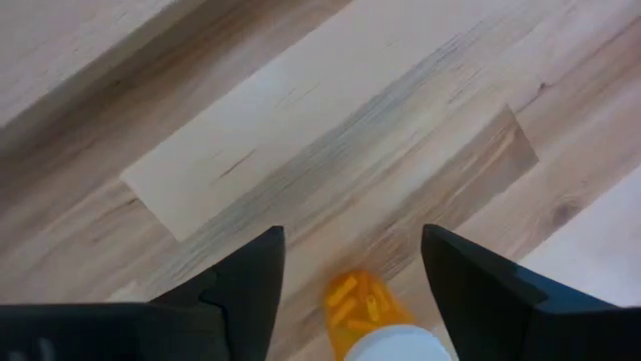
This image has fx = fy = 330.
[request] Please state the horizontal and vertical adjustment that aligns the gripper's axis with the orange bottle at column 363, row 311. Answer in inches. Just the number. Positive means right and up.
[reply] 0.3, -2.1
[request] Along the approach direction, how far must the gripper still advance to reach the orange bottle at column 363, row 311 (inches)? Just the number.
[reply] 1.0
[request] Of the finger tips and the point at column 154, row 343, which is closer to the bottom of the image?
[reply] the point at column 154, row 343
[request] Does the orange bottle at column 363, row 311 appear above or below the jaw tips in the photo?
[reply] below
